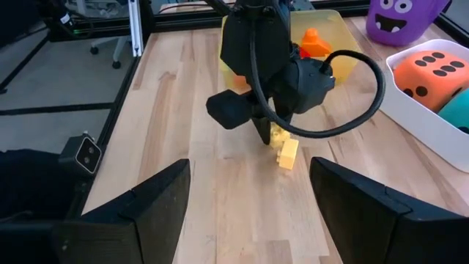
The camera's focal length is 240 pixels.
Q1. Starting above the orange block at (x=316, y=47), does the gripper need to move right in the image to reach the orange die at (x=432, y=73)?
A1. Yes.

Q2. Which direction, left or right, would a camera pan that heads away from the teal die at (x=453, y=113)?
A2. Left.

Q3. Turn the image upside down: which of the teal die at (x=453, y=113) or the orange die at (x=432, y=73) would now appear higher?
A3. The teal die.

Q4. In which direction, rightward or leftward from the camera, would a sideways sweep of the teal die at (x=453, y=113) bring it into contact with the orange block at (x=316, y=47)?
A4. Leftward.

Q5. I want a half-size crop that excludes the orange die at (x=432, y=73). Which half do I discard, left or right?
A5. Right.

Q6. Would the teal die at (x=453, y=113) take up more of the picture if it were relocated to the orange block at (x=316, y=47)'s position?
A6. No.

